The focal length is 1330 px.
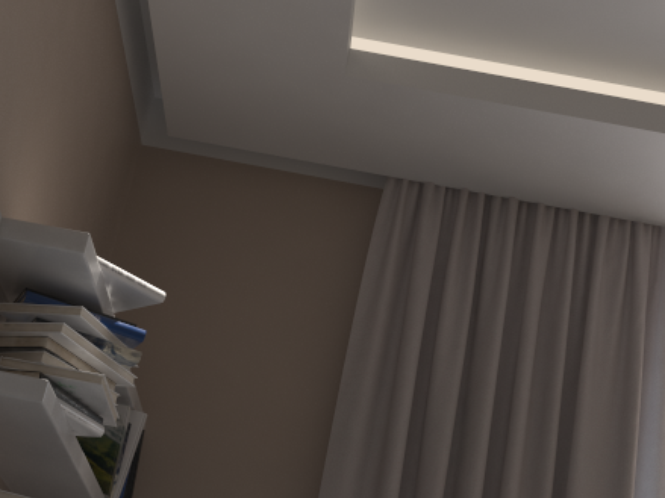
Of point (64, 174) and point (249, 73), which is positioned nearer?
point (64, 174)

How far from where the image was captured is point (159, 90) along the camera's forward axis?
14.4 feet

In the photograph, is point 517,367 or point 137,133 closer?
point 517,367

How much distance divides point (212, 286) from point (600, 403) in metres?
1.24

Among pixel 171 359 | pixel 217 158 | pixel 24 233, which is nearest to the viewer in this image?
pixel 24 233

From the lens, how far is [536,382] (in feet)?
13.1

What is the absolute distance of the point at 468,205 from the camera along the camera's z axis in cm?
424

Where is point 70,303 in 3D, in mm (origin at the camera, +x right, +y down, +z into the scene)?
(-582, 122, 2962)

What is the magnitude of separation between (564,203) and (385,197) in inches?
22.1

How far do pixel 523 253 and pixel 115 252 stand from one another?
4.20ft

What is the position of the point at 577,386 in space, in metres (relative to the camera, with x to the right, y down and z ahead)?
(0.73, 0.41, 3.94)

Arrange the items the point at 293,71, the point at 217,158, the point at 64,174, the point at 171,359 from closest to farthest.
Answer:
the point at 64,174, the point at 293,71, the point at 171,359, the point at 217,158

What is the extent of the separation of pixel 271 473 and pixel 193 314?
561 mm

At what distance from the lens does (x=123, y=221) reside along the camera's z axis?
424 centimetres

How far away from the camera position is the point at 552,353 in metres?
4.00

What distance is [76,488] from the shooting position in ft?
10.7

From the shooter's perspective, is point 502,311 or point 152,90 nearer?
point 502,311

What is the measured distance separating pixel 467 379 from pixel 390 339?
262 millimetres

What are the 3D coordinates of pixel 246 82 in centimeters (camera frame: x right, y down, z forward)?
(-25, -48, 388)

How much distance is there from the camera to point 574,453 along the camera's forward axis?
3.82m

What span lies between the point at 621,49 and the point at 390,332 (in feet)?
3.54

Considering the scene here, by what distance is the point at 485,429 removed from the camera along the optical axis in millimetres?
3838

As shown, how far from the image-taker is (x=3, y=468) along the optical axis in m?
3.20
